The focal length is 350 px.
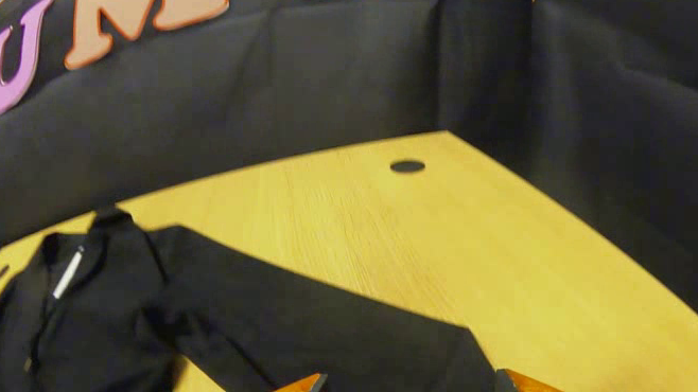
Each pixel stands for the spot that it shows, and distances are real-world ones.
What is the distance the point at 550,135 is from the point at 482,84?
0.235 metres

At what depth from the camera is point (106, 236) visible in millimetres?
383

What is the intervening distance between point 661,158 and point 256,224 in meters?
0.761

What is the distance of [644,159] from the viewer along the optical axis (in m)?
0.551

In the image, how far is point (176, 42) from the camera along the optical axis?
54.9cm

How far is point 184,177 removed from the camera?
652 mm

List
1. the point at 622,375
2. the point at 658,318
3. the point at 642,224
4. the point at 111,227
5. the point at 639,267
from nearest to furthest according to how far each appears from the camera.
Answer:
1. the point at 622,375
2. the point at 658,318
3. the point at 639,267
4. the point at 111,227
5. the point at 642,224

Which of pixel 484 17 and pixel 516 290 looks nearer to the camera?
pixel 516 290

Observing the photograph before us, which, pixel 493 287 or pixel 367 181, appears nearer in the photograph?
pixel 493 287

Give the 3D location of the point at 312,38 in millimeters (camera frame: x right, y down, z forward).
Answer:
(-80, -349, 617)

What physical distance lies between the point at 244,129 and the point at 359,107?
22.8 cm

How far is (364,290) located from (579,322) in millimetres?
178

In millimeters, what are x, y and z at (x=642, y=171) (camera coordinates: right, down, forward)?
(610, -101, 560)

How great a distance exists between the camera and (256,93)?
0.629m

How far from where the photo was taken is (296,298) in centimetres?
28.2

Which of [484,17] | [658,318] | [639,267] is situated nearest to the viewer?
[658,318]

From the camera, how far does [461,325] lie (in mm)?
227

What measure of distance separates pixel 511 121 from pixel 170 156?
2.552ft

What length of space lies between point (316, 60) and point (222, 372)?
0.609 metres

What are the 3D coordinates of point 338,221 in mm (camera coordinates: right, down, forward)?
(-11, 31, 385)

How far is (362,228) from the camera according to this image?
0.368m

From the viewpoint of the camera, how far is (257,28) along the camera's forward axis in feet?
1.908

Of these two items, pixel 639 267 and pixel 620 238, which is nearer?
pixel 639 267
